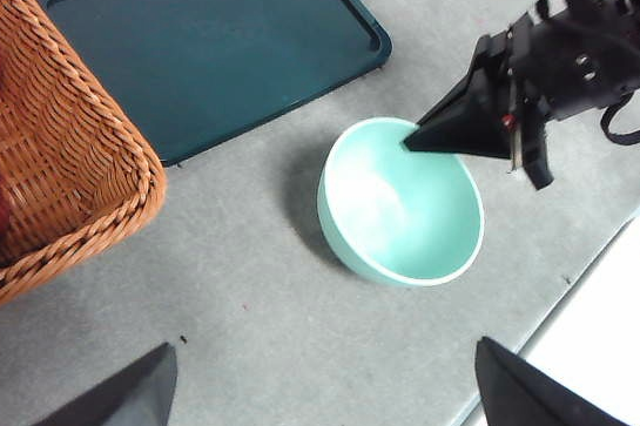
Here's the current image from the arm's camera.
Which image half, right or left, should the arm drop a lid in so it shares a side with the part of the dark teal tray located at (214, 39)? left
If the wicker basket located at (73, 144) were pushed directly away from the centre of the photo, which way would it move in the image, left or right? left
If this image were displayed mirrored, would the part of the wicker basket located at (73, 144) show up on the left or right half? right
